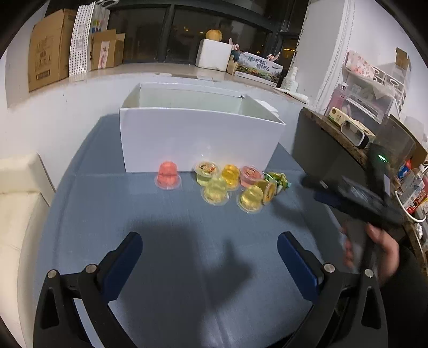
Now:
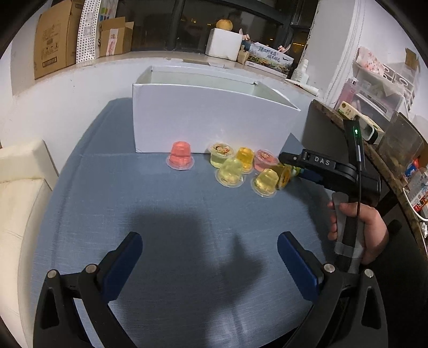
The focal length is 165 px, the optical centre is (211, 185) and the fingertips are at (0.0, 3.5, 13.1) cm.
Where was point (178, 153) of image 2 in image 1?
[166, 172]
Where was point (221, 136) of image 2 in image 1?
[206, 154]
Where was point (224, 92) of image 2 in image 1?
[209, 112]
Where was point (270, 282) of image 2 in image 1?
[255, 294]
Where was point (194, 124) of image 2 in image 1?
[179, 145]
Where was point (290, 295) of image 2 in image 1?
[275, 307]
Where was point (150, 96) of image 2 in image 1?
[136, 120]
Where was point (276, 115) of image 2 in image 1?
[261, 131]
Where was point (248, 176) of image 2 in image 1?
[234, 192]
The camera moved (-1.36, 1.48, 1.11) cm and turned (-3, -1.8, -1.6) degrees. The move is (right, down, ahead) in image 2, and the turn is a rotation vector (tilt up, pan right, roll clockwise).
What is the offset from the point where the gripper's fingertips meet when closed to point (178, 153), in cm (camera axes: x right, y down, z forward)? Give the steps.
Match in image 1: (166, 172)
Lens distortion: too large to triangulate
Depth ≈ 24.3 cm
Right of the camera = (x - centre x) · depth / focal length = (178 - 211) · 24.3 / 165 = -4.9 cm
Down from the camera = (y - centre y) · depth / focal length = (153 - 185) · 24.3 / 165 = -4.7 cm
From the fingertips = (right, down, depth) - fingertips = (-4.9, -4.7, 24.3) - (0.0, 3.5, 13.1) = (-4.9, -8.2, 11.2) cm
Would closing now pinch that exact spot? no
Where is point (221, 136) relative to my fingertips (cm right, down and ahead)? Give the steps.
Match in image 1: (206, 154)
Lens distortion: small
Corrected for the turn = (206, 154) rotated by (3, 1.8, 1.6) degrees = (212, 145)
Parallax in x = 212 - 221 = -9 px, too small to triangulate
Depth ≈ 27.3 cm
Right of the camera ≈ 1.8 cm
Down from the camera ≈ -8.3 cm
From the fingertips = (right, down, depth) - fingertips = (1.8, -8.3, 27.3) - (0.0, 3.5, 13.1) = (1.8, -11.8, 14.2) cm
Would closing now pinch that exact spot? no
